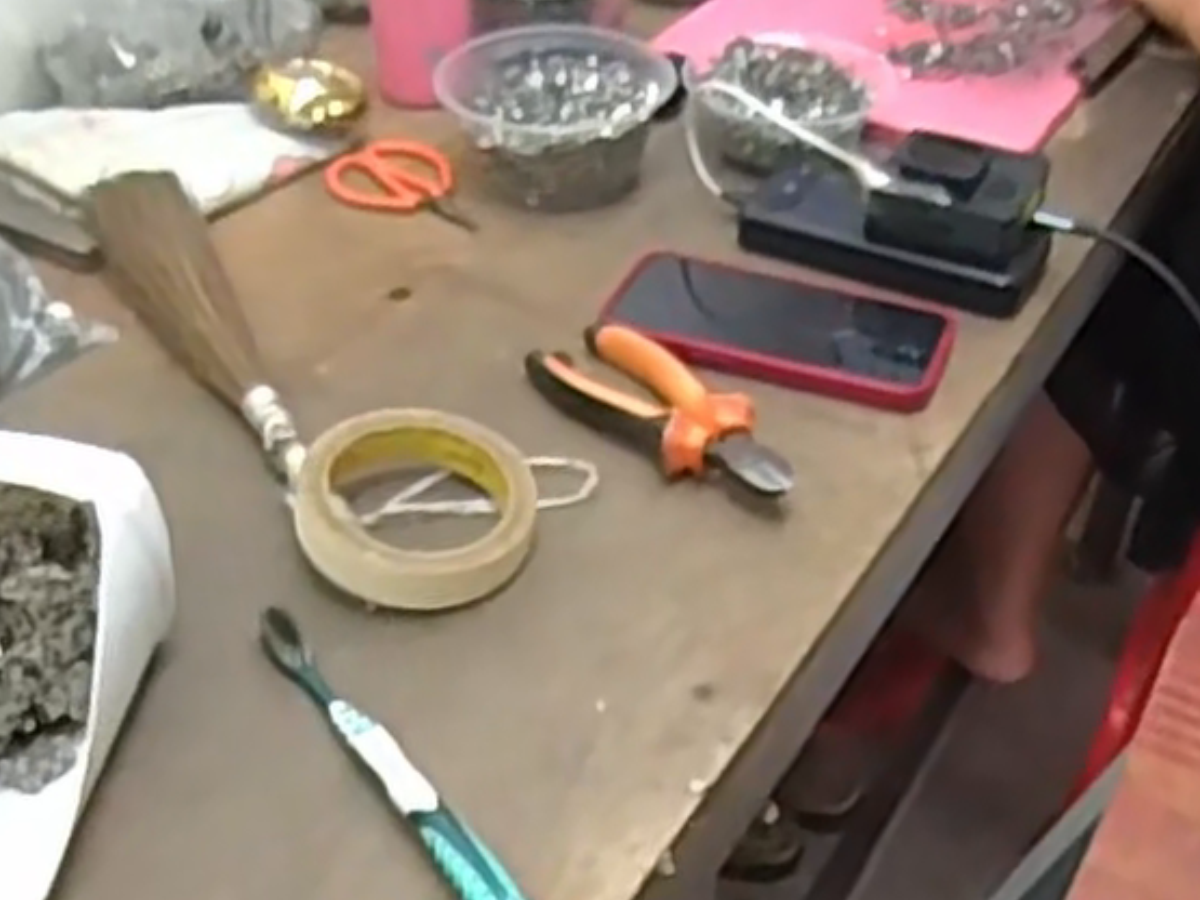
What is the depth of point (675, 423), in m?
0.677
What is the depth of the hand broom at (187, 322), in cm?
73.8
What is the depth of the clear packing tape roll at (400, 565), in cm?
62.7
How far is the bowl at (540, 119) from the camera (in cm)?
88.0
